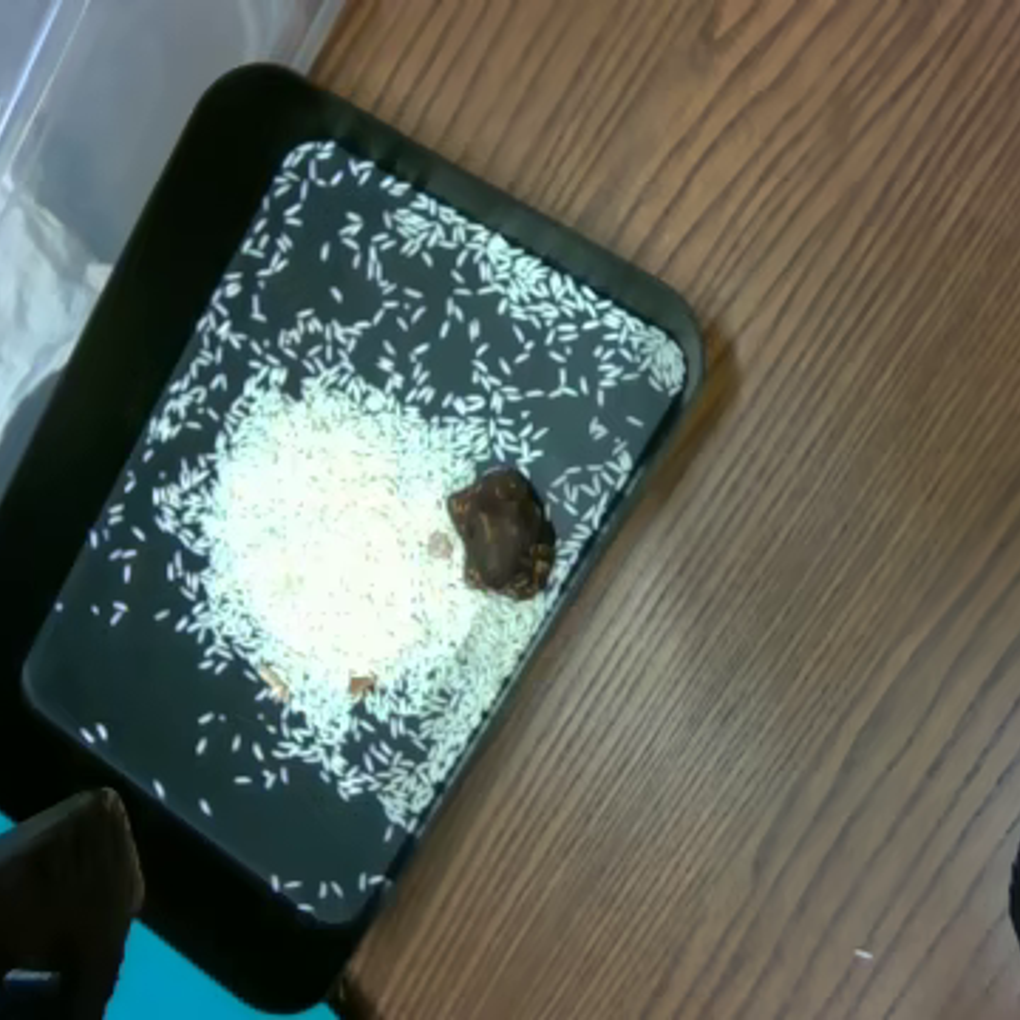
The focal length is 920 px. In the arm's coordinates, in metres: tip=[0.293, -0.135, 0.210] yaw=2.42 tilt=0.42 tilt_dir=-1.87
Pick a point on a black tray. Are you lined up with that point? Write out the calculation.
Black tray: at (63, 698)
Where the gripper would land: (688, 579)
Offset right in the picture ≈ -0.243 m
Offset up in the picture ≈ -0.055 m
Picture right, in the arm's axes = (cos(yaw), sin(yaw)) = (cos(2.42), sin(2.42)) = (-0.751, 0.661)
Picture up, in the arm's axes = (-sin(yaw), cos(yaw)) = (-0.661, -0.751)
Move = offset right × picture right + offset up × picture up = -0.243 × (-0.751, 0.661) + (-0.055) × (-0.661, -0.751) = (0.219, -0.119) m
Target = tip + move = (0.293, -0.135) + (0.219, -0.119) = (0.512, -0.254) m
Length of the move = √(0.219² + (-0.119)²) = 0.249 m
Lined up (within 0.02 m)? 0.249 ≥ 0.02, so no
